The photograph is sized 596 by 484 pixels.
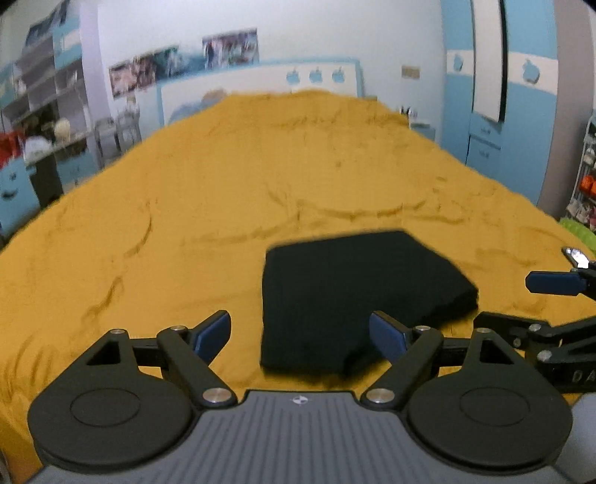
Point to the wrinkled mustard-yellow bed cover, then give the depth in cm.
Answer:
[185,209], 63.9 cm

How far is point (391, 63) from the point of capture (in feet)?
5.734

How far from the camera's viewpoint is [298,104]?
1.495 meters

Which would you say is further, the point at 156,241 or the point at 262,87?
the point at 262,87

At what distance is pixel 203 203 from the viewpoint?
2.143ft

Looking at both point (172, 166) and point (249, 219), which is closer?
point (249, 219)

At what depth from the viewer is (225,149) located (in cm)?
108.6

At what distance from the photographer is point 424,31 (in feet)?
5.088

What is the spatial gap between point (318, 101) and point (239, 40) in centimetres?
91.1

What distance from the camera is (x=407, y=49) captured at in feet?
5.462

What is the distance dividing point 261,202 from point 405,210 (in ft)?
1.059

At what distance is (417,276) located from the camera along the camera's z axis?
1.041 feet

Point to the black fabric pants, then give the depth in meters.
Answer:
(357, 294), 0.304 meters

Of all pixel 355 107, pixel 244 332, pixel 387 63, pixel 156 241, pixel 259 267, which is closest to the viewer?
pixel 244 332

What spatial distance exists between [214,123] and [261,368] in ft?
4.754

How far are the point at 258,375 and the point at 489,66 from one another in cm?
206.4

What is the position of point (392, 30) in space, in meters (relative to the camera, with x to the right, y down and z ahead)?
(0.742, -1.684, 1.574)

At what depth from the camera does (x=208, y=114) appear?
1.425 m

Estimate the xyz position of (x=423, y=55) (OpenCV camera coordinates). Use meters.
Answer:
(1.024, -1.546, 1.680)
